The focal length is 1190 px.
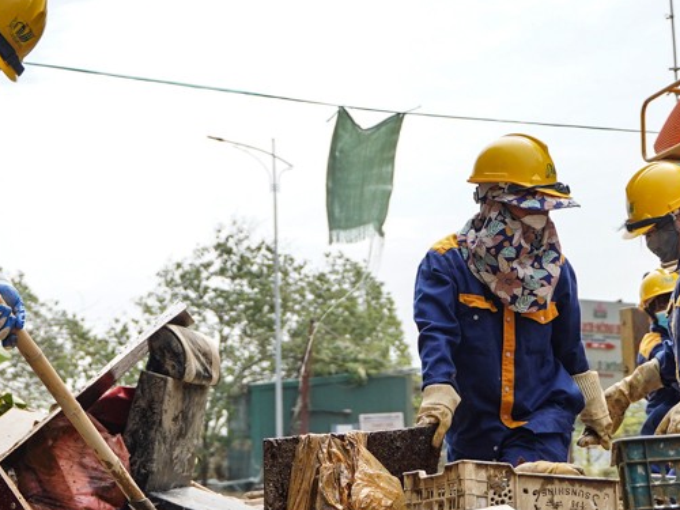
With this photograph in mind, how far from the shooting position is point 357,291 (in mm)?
34014

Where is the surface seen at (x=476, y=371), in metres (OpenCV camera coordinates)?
(0.55, 0.48, 4.98)

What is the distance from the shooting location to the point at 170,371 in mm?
6209

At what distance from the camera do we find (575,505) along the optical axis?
3.84m

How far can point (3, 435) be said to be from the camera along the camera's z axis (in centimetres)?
578

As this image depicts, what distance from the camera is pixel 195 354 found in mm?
6219

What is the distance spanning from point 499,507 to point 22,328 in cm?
158

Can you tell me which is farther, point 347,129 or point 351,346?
point 351,346

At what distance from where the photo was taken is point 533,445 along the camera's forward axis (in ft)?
16.0

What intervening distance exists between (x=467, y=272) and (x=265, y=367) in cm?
2808

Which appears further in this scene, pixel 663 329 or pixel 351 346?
pixel 351 346

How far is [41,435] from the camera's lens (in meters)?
5.67

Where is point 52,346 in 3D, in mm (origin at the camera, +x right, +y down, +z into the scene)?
(-8043, 2566, 32710)

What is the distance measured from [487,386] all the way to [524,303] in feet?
1.20

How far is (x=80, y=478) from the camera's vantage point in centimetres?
574

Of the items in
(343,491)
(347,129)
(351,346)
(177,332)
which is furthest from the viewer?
(351,346)

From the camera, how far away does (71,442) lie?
585 centimetres

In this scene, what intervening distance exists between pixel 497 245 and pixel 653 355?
2690 mm

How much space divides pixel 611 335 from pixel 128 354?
26910 millimetres

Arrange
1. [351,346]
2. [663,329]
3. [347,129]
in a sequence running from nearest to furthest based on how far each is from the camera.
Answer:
[663,329] → [347,129] → [351,346]

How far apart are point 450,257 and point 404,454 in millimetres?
908

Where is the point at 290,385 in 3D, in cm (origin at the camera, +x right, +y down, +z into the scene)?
(-132, 338, 3100)
